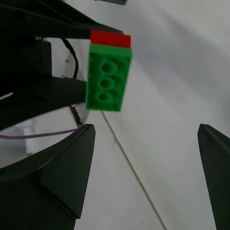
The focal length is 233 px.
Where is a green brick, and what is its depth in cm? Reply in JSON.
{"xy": [107, 78], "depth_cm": 18.7}
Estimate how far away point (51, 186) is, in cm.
8.3
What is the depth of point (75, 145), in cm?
10.9
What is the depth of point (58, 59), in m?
0.738
